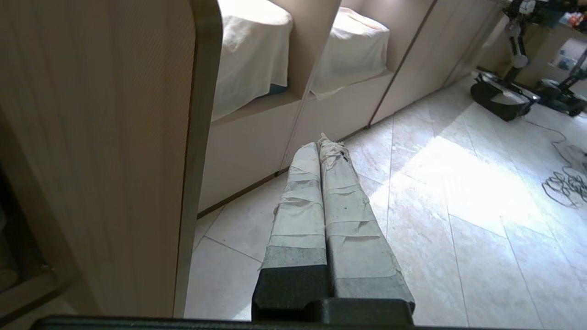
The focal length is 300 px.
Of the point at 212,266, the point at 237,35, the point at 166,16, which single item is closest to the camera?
the point at 166,16

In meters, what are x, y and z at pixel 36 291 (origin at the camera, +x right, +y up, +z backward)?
(-0.618, -0.302, -0.699)

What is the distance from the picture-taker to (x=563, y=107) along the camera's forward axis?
3657 mm

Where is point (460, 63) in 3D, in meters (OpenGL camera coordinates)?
(1.527, 0.940, -2.703)

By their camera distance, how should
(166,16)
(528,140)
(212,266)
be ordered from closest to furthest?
(166,16)
(212,266)
(528,140)

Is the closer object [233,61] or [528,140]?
[233,61]

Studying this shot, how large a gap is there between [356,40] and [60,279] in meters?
1.25

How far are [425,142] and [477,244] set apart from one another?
0.76 meters

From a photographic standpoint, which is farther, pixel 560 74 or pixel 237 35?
pixel 560 74

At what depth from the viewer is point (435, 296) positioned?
107.8 centimetres

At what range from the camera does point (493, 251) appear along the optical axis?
1.37 metres

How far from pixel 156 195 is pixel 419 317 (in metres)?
1.05

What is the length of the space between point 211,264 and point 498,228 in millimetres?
1430

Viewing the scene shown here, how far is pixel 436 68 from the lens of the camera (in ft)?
7.16

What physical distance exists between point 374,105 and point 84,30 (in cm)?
163.6

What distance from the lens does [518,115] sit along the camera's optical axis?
9.194ft

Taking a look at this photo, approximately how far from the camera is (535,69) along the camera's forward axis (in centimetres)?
369.8

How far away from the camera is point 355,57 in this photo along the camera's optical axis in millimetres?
1310

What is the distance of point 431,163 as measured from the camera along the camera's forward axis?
1.76 m

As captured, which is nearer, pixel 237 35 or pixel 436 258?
pixel 237 35

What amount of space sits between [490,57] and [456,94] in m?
1.43

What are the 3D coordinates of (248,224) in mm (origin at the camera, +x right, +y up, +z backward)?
(-176, -224, -1117)

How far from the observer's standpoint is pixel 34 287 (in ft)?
2.25
